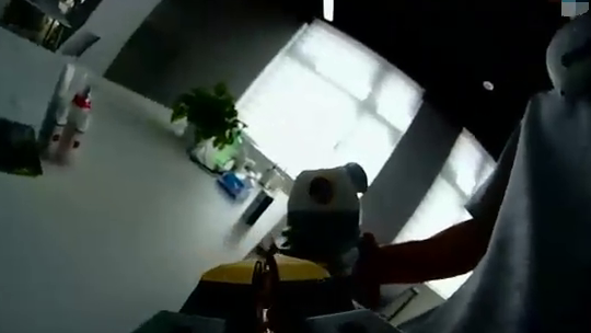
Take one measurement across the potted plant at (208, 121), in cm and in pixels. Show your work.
Real size ≈ 36.7 cm
Edges: (192, 89), (222, 148)
Size in the image = √((222 - 192)² + (148 - 89)²) = 66 px
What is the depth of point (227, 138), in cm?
124.1
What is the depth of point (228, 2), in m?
2.86
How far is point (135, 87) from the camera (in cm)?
288.5
